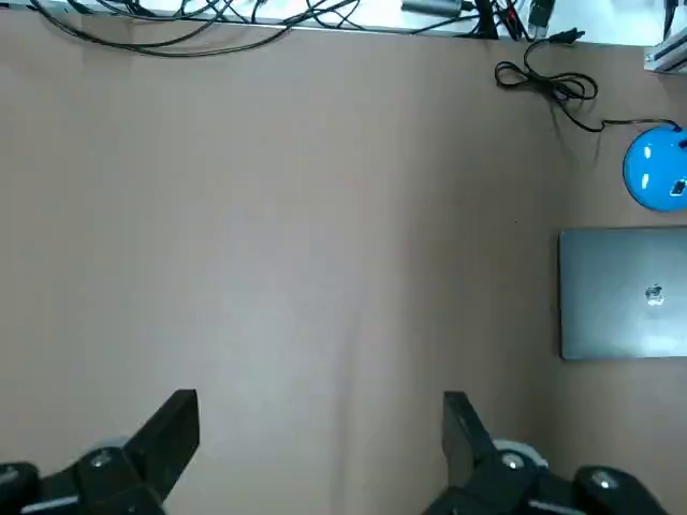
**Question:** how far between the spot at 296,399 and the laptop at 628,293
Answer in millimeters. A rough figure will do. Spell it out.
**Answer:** Five hundred sixty-nine millimetres.

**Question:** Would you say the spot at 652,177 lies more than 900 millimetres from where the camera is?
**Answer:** No.

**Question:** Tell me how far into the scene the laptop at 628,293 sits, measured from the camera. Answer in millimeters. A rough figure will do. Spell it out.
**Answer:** Six hundred seventy-six millimetres.

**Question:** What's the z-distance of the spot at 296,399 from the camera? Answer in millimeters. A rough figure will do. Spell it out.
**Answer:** Six hundred seventy-four millimetres.

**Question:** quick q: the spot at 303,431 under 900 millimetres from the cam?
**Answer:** Yes.

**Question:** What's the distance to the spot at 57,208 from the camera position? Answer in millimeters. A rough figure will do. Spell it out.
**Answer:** Six hundred seventy-three millimetres.

